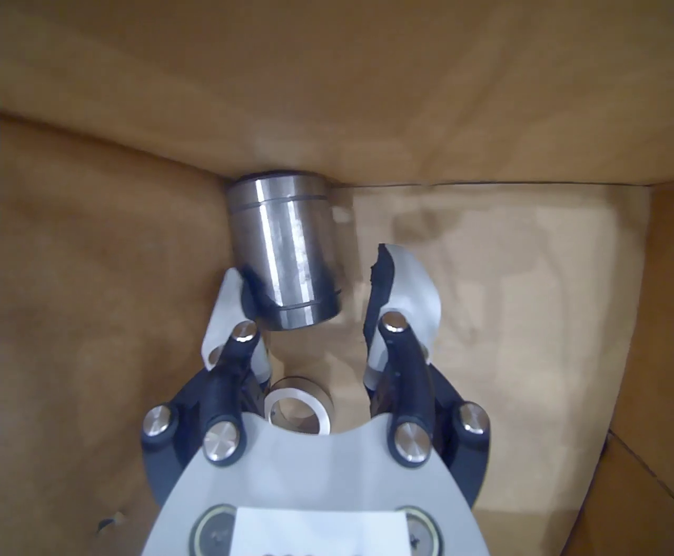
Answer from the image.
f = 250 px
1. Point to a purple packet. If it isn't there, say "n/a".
n/a
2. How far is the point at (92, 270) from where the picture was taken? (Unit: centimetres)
about 6.6 cm
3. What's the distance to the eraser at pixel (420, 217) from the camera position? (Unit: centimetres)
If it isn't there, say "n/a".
n/a
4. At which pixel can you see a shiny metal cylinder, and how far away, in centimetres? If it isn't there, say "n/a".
(281, 253), 10.7 cm
